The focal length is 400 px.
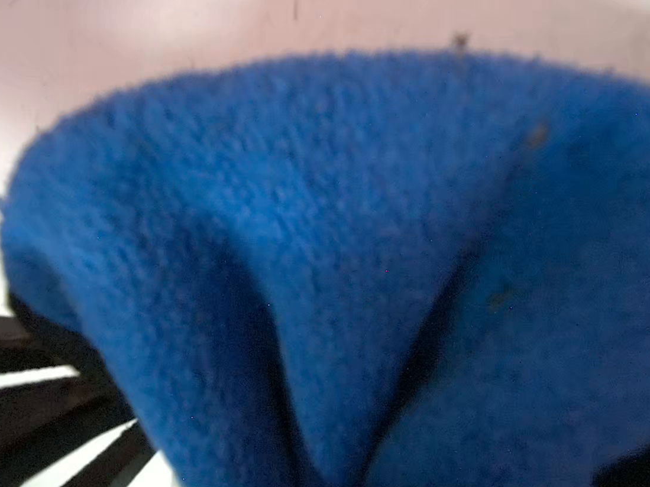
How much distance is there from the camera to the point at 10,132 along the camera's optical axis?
0.163m

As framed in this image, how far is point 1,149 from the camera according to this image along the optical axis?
17.0 cm

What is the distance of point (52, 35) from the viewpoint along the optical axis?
0.431 ft

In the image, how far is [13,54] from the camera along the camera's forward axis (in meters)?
0.150

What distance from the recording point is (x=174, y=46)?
10.0 centimetres

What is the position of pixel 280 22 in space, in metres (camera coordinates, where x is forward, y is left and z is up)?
(0.082, 0.009, 0.041)

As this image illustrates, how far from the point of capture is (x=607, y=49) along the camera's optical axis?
57mm

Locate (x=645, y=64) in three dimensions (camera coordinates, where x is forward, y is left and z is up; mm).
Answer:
(55, -42, 22)

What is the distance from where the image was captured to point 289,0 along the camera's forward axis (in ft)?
0.265

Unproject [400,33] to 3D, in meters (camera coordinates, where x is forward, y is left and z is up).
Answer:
(0.070, -0.013, 0.033)

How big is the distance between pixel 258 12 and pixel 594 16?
6.0 cm

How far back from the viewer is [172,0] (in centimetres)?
9.8

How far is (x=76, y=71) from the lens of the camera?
0.416ft
